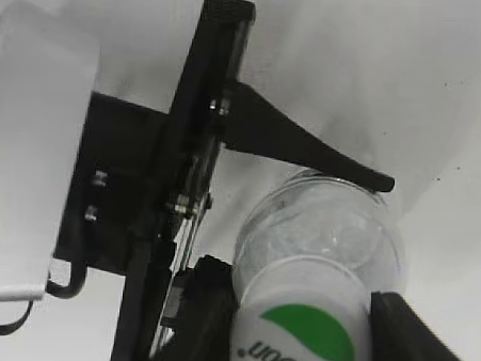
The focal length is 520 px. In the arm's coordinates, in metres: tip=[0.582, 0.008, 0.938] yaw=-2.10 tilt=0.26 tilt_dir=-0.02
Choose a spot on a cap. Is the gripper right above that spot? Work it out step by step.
Cap: pixel (301, 351)
Spot straight below the gripper: (302, 333)
Offset right in the picture ≈ 0.001 m
Offset up in the picture ≈ 0.001 m
Picture right, in the arm's axes = (cos(yaw), sin(yaw)) = (cos(-2.10), sin(-2.10)) = (-0.505, -0.863)
Picture up, in the arm's axes = (-sin(yaw), cos(yaw)) = (0.863, -0.505)
Move = offset right * picture right + offset up * picture up = 0.001 * (-0.505, -0.863) + 0.001 * (0.863, -0.505) = (0.000, -0.001) m
Goal = tip + move = (0.582, 0.008) + (0.000, -0.001) = (0.582, 0.007) m
Distance to move = sqrt(0.000^2 + (-0.001)^2) = 0.001 m
Lined up (within 0.02 m)? 0.001 < 0.02, so yes
